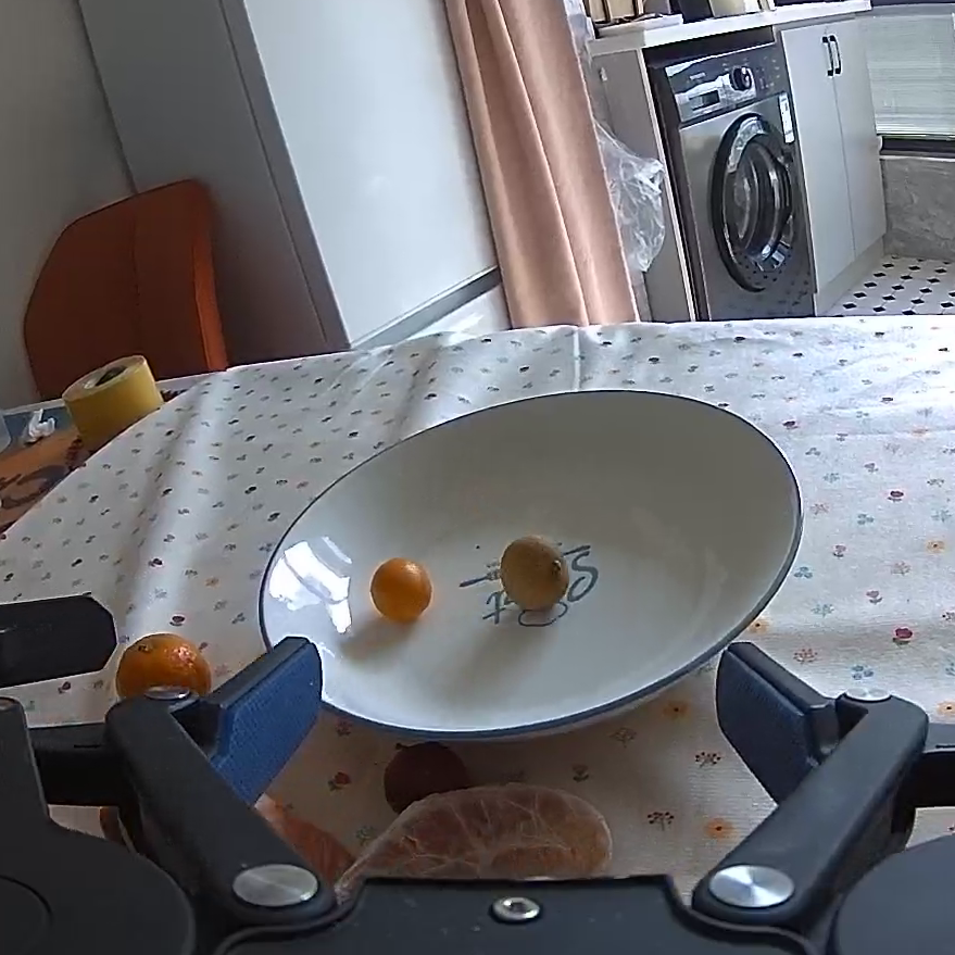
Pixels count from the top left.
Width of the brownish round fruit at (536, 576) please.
My estimate is 28 millimetres.

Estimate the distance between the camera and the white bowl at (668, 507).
It's roughly 332 millimetres from the lens.

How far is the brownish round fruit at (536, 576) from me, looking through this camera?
297 millimetres.

